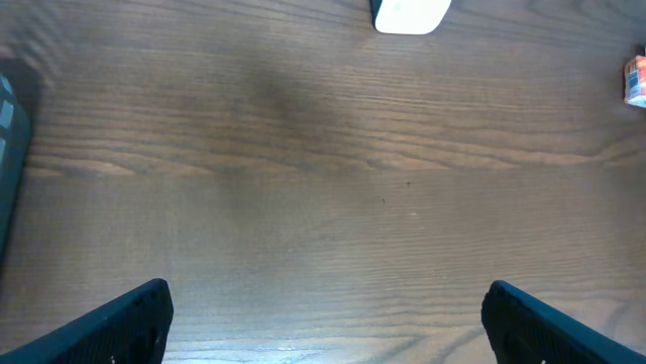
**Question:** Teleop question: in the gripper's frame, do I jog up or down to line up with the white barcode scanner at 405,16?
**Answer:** up

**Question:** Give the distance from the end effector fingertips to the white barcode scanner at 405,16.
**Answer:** roughly 40.2 cm

